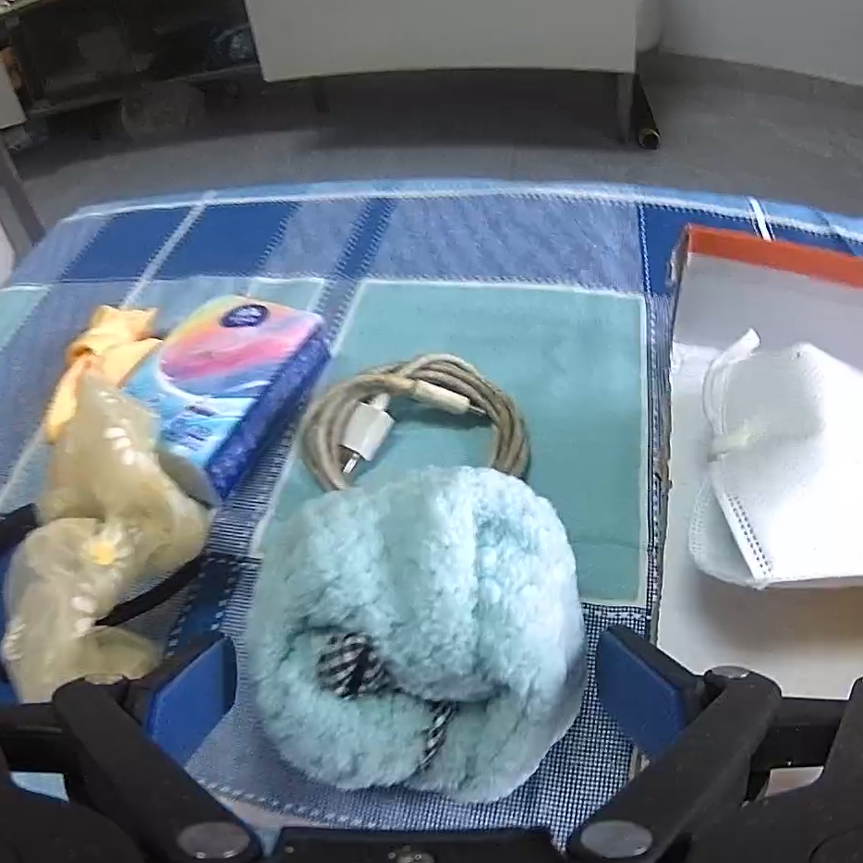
Query: Which vertical line of a 3x3 composition grid lies farther from the tissue pack: right or left?
Result: Right
Query: Suppose the tissue pack and the blue fluffy earmuff swapped spots. In the image, which side of the blue fluffy earmuff would the tissue pack then be on: right or left?
Result: Right
Query: Is the blue fluffy earmuff's pixel column index in the image lower than the white mask's?
Result: Yes
Query: Hooking the white mask and towing it rightward across the picture would take it which way, toward the centre or away from the centre?
Result: Away from the centre
